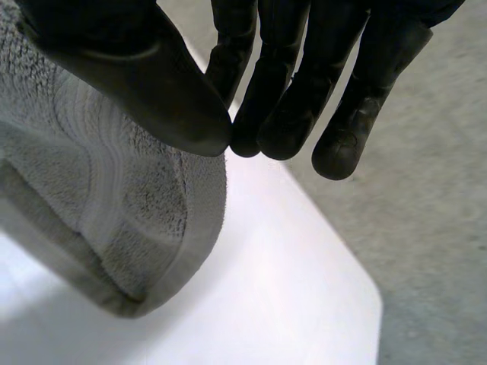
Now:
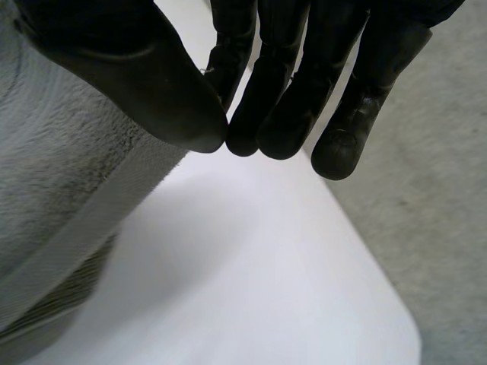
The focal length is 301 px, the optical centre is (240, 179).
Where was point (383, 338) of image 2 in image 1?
[346, 299]
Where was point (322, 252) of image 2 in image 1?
[285, 228]
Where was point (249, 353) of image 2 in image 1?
[218, 315]
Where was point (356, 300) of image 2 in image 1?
[319, 269]
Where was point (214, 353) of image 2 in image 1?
[185, 316]
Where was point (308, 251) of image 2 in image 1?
[271, 228]
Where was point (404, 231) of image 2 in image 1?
[359, 204]
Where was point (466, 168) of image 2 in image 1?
[405, 141]
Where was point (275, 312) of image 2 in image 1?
[242, 280]
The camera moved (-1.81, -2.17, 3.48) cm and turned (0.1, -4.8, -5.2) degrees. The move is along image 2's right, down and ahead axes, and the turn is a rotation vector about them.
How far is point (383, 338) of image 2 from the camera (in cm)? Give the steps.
Same point in image 1: (346, 299)
Lens distortion: small
Corrected for the turn = (346, 299) rotated by (-0.1, 4.8, 5.2) degrees = (363, 314)
Disparity in y = 314 - 338 = -24 px
Pixels from centre = 314 - 179 = 135 px
Depth = (focal length * move down - pixels from centre * move ahead) / disparity = (301 * (-2.17) - 135 * 3.48) / (-24) = (-653.17 - 469.8) / (-24) = -1122.97 / (-24) = 46.8 cm
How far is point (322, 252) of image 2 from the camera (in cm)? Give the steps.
Same point in image 1: (285, 228)
Lens distortion: small
Corrected for the turn = (285, 228) rotated by (-0.1, 4.8, 5.2) degrees = (306, 234)
Disparity in y = 234 - 252 = -18 px
Pixels from centre = 234 - 179 = 55 px
Depth = (focal length * move down - pixels from centre * move ahead) / disparity = (301 * (-2.17) - 55 * 3.48) / (-18) = (-653.17 - 191.4) / (-18) = -844.57 / (-18) = 46.9 cm
